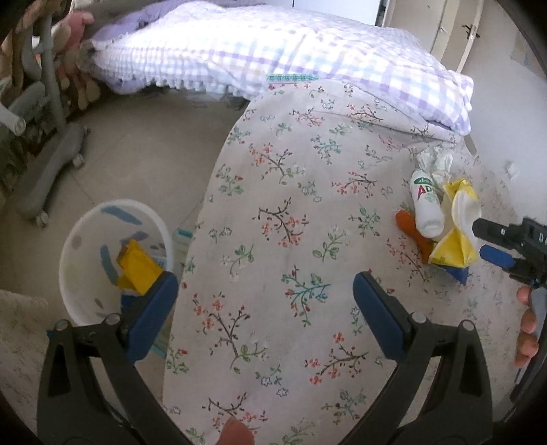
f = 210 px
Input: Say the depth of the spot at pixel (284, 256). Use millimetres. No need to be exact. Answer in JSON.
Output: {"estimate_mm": 197}
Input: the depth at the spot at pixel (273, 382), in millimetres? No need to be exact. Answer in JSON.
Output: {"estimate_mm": 139}
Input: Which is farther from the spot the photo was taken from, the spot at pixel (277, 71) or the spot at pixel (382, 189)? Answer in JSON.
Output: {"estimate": "spot at pixel (277, 71)"}
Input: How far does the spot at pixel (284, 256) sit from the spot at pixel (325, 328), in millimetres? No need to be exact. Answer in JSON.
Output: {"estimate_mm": 79}
